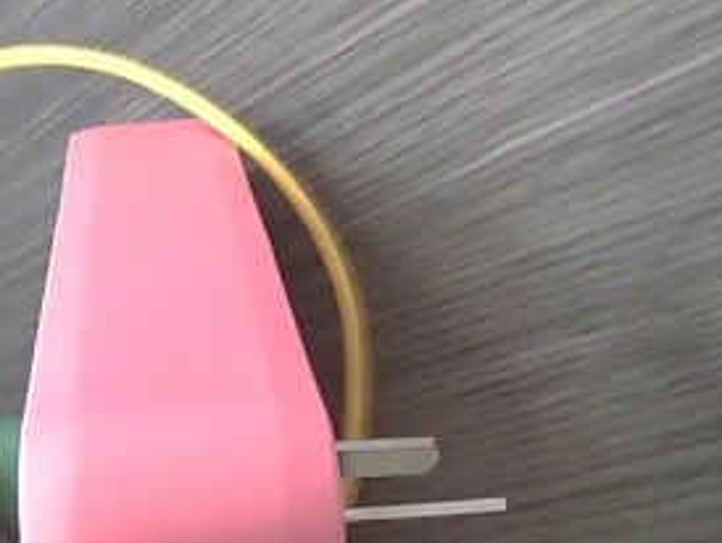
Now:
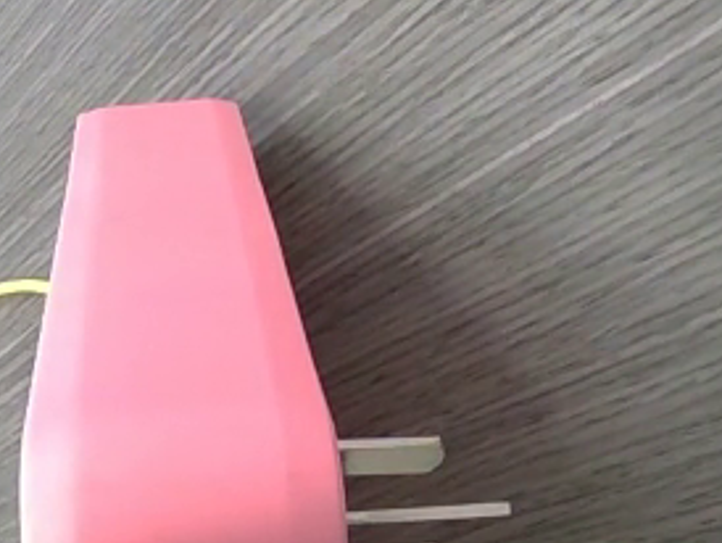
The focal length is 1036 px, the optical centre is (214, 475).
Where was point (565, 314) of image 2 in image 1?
out of view
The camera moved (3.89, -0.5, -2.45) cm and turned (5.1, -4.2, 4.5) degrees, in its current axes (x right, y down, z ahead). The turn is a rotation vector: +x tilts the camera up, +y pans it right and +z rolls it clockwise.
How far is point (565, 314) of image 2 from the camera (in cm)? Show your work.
Same point in image 1: out of view, so can't triangulate
Estimated depth ≈ 16.2 cm
